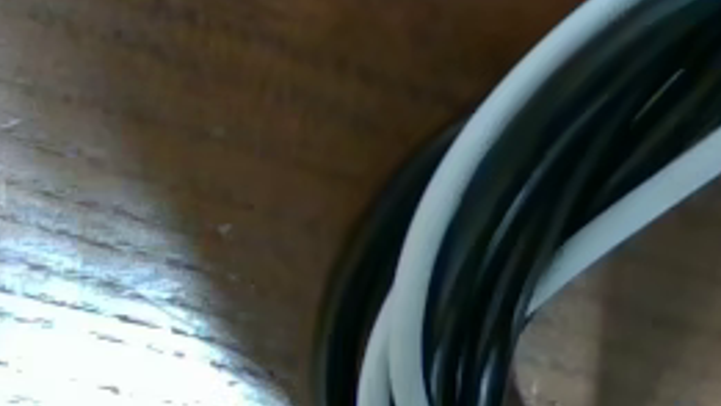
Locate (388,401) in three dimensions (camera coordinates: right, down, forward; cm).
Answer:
(0.3, 2.0, 9.0)

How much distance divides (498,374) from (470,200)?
1.9 centimetres

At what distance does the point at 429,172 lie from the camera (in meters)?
0.089

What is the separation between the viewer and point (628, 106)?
79 mm

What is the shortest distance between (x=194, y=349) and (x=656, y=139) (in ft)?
0.170

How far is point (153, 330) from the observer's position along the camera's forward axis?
3.77 inches

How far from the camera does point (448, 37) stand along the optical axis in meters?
0.085

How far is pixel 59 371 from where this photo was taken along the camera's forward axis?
0.097 m

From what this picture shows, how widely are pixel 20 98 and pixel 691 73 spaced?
2.38 inches

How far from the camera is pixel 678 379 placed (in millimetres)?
100

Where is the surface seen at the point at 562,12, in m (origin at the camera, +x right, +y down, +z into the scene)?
(0.019, -0.018, 0.084)

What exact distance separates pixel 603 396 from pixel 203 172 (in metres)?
0.051

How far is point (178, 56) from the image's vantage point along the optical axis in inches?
3.36

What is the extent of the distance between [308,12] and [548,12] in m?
0.022

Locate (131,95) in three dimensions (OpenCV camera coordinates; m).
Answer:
(-0.021, -0.010, 0.087)

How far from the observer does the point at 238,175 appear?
9.0cm

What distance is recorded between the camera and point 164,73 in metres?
0.086

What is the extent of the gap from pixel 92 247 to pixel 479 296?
0.038 metres
